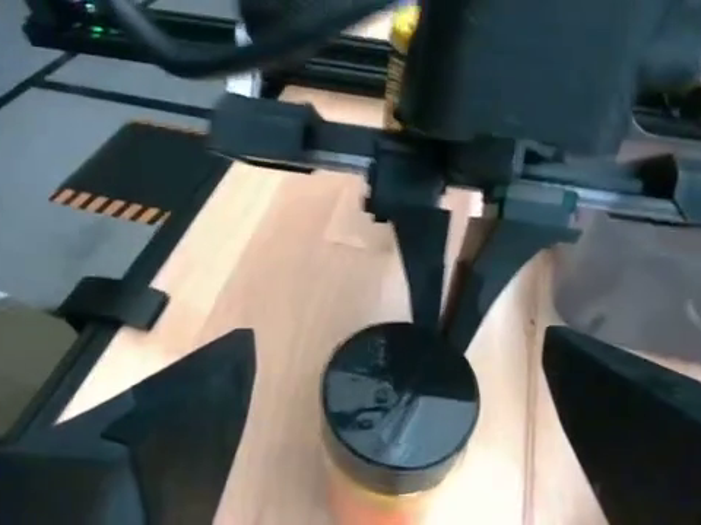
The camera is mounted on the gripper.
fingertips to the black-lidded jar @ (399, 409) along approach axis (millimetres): 10
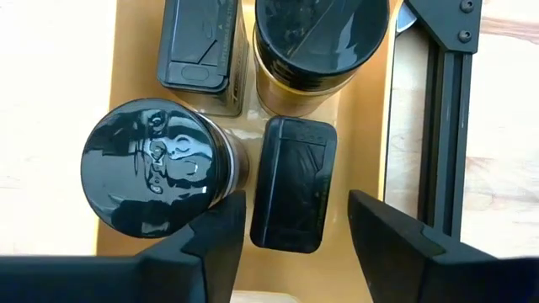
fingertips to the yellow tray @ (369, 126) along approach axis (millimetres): 65
